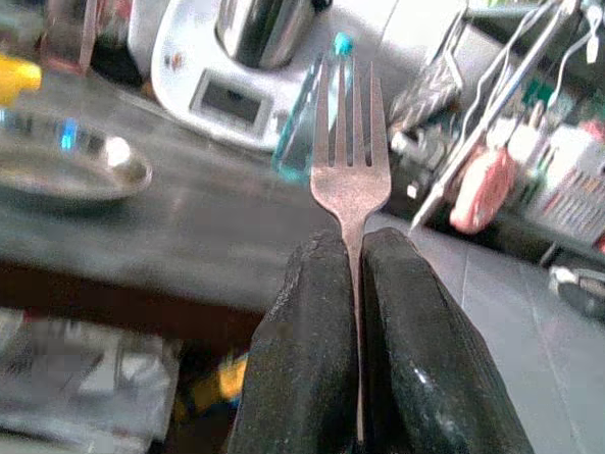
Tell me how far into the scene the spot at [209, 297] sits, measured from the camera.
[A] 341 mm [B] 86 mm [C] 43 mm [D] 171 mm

[A]

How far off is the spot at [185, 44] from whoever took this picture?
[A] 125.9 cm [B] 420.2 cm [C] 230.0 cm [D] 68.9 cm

[D]

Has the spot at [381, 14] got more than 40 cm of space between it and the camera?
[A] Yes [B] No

[A]

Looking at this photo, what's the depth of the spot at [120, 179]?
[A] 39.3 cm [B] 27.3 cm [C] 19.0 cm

[A]

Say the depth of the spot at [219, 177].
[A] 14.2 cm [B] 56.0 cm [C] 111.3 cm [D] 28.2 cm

[B]

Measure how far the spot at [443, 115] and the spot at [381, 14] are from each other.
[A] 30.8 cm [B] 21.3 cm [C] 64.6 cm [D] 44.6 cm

[A]

